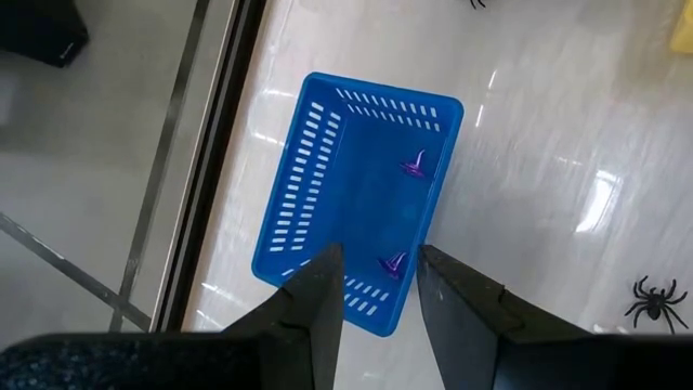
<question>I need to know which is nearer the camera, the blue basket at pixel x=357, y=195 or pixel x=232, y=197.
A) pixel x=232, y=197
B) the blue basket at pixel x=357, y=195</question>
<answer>B)</answer>
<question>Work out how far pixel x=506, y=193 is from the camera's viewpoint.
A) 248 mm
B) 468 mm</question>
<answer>A)</answer>
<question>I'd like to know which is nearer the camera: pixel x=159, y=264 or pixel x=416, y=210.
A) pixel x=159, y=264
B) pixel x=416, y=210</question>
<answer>B)</answer>
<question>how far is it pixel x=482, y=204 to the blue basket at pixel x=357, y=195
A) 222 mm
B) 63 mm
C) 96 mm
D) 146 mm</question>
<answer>C)</answer>
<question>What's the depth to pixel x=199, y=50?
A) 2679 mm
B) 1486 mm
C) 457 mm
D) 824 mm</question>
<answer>B)</answer>
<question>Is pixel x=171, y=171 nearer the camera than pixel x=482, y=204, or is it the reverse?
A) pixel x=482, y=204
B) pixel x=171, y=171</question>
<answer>A)</answer>
